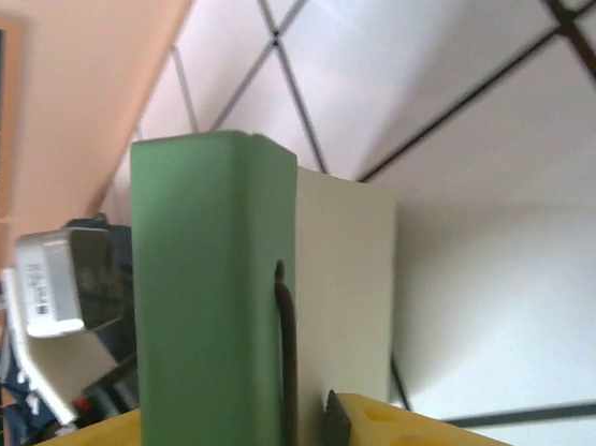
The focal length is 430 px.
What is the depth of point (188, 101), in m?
0.32
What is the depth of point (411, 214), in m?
0.16
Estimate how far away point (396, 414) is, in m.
0.08
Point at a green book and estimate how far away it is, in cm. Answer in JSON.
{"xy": [213, 193], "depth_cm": 5.6}
